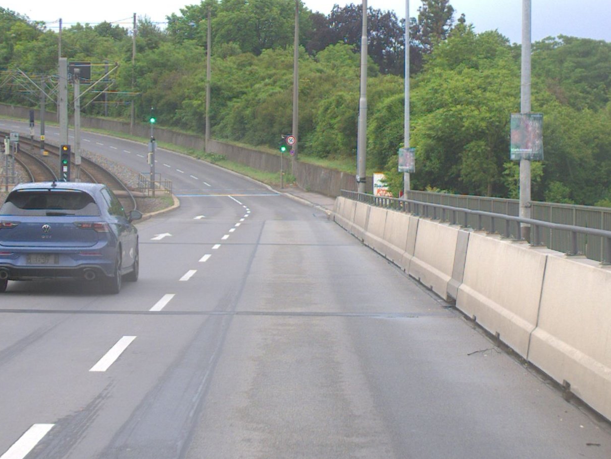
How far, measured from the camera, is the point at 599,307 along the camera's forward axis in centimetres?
1226

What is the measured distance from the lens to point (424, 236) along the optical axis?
28.8m

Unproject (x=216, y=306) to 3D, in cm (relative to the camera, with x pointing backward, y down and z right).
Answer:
(-2071, 92, -107)

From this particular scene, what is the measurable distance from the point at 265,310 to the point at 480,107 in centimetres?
4642

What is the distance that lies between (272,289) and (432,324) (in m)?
5.81

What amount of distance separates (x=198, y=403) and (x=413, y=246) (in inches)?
754

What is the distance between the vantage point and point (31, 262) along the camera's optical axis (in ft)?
68.5

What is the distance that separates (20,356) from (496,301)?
18.2ft

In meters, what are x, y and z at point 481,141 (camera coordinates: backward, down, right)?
(-68.95, -3.50, 7.04)

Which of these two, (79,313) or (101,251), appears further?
(101,251)

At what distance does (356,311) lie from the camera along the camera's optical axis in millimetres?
20417

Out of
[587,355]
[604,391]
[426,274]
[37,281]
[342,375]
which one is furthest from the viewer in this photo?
[426,274]

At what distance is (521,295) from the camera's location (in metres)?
16.3

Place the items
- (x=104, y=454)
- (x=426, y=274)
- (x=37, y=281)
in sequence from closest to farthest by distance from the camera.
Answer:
1. (x=104, y=454)
2. (x=37, y=281)
3. (x=426, y=274)

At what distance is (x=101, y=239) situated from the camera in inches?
838

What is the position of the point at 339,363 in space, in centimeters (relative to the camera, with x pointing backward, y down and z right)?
(-1474, 113, 29)

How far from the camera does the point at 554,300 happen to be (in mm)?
14427

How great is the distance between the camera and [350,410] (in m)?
11.8

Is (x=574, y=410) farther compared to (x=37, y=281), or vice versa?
(x=37, y=281)

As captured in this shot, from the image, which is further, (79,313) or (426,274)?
(426,274)

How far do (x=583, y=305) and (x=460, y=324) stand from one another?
560 cm

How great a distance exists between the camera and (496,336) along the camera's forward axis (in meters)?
17.8

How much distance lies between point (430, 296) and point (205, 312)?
418cm
